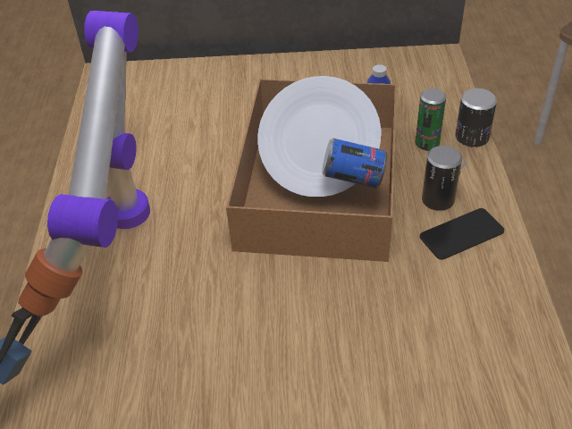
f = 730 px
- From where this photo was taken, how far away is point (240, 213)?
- roughly 1.32 m
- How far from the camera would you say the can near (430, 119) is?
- roughly 1.52 m
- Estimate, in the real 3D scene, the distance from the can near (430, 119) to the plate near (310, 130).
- roughly 0.26 m
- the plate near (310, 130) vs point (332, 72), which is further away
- point (332, 72)
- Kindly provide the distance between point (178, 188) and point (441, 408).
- roughly 0.71 m
